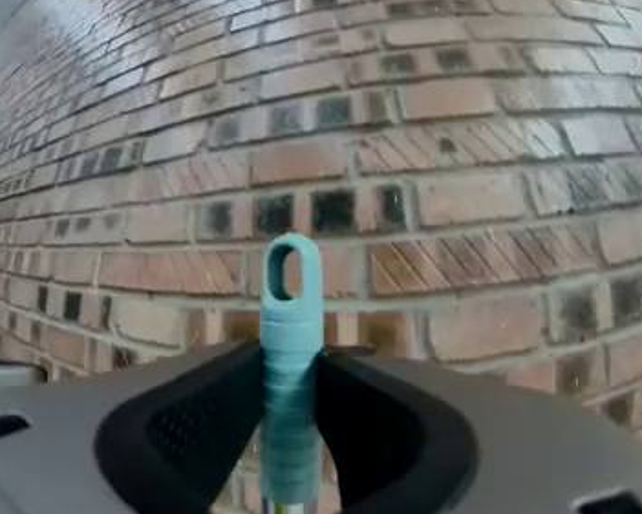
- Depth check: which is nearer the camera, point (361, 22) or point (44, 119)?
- Going with point (361, 22).
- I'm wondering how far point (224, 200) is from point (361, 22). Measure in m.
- The distance is about 0.324 m.
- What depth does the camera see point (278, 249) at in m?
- Point (278, 249) sits about 0.108 m away.
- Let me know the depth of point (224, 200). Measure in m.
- Looks like 0.308 m.
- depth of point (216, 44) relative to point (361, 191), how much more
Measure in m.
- It's 0.078 m deeper.
